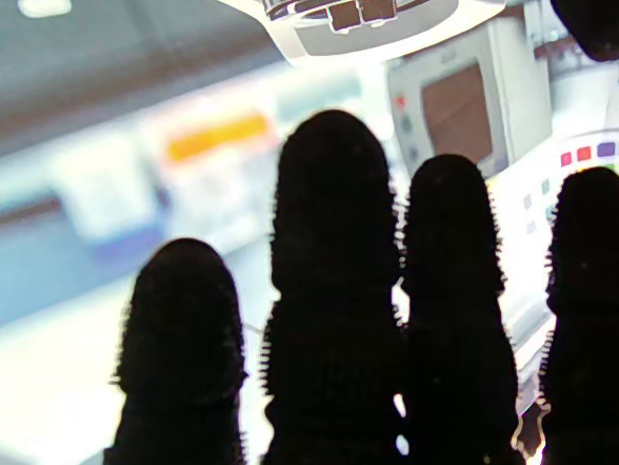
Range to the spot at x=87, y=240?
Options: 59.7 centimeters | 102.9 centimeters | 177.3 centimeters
59.7 centimeters
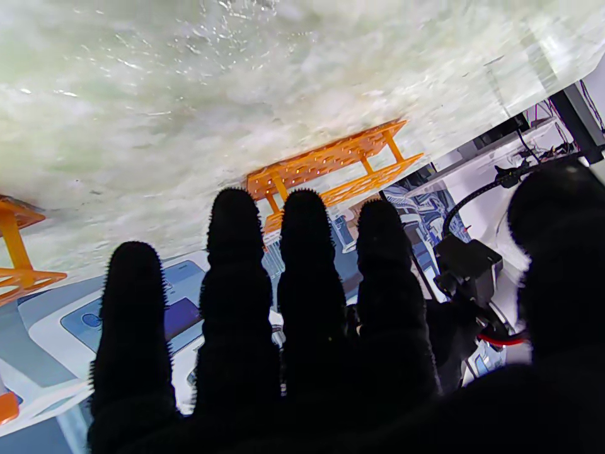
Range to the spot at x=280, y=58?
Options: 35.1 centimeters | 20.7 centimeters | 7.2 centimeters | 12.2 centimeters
20.7 centimeters
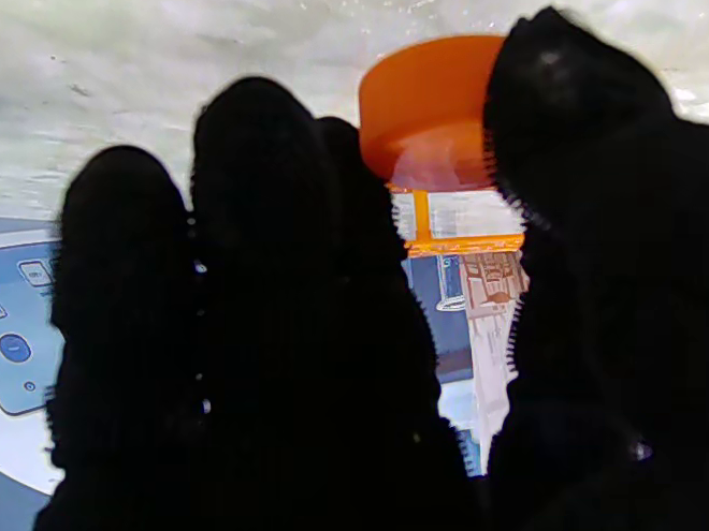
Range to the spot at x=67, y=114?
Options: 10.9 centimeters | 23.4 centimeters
23.4 centimeters
